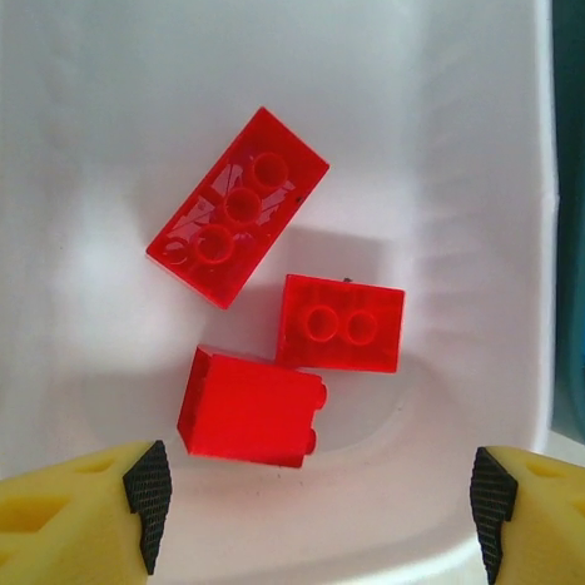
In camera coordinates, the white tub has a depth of 7in.
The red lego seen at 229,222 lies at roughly 6in from the camera.
